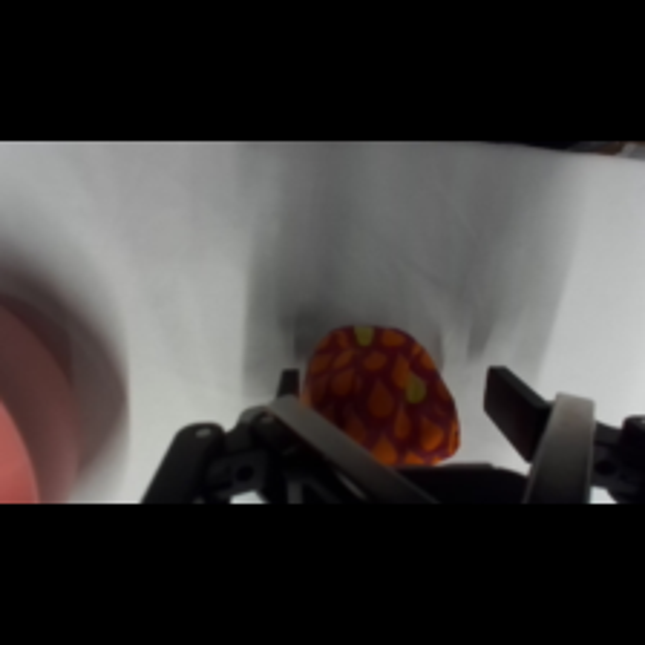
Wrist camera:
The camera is 16.8 centimeters above the table.
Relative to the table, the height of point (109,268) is 0.0 centimeters.
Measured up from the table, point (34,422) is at 5.0 centimeters.
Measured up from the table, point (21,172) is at 0.0 centimeters.
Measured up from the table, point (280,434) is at 7.7 centimeters.
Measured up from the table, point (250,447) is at 7.5 centimeters.
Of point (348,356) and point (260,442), point (260,442) is higher.
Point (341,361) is 3.4 centimeters above the table.
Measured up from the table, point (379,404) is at 4.6 centimeters.
